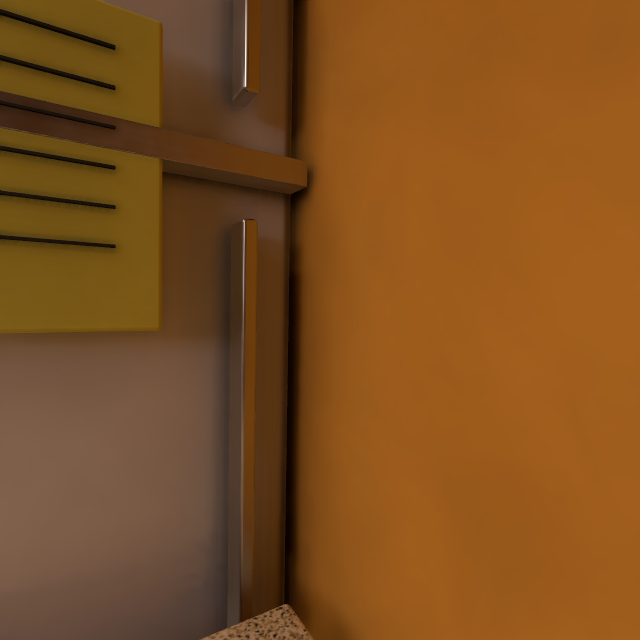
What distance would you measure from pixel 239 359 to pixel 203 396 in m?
0.119

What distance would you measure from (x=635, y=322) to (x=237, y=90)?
0.709 m

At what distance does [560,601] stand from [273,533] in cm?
60.8

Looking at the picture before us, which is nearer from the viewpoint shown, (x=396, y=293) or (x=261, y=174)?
(x=396, y=293)

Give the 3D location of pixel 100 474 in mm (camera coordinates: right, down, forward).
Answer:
(-375, 264, 693)

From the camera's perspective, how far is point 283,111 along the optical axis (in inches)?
33.18

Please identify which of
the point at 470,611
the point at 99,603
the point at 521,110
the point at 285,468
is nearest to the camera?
the point at 521,110

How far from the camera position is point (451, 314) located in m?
0.512

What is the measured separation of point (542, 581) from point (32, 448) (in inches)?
28.41

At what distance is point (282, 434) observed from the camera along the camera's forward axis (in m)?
0.876

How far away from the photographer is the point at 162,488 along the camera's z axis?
0.747 metres

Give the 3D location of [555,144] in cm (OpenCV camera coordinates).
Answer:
(23.4, -17.4, 40.2)

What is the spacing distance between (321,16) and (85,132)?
0.493 meters

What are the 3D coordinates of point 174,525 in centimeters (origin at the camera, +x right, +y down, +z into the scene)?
(-27.3, 38.6, 76.2)

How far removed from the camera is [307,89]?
0.819m

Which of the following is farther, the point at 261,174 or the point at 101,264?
the point at 261,174

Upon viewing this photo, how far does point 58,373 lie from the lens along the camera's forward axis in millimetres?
655

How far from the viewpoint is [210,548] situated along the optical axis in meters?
0.800

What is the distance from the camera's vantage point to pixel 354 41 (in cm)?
68.4

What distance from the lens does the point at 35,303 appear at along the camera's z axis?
0.580 meters

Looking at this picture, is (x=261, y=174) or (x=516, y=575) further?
(x=261, y=174)

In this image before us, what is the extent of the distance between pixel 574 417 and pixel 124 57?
2.546 ft

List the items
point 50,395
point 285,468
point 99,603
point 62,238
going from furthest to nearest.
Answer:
point 285,468 > point 99,603 > point 50,395 > point 62,238
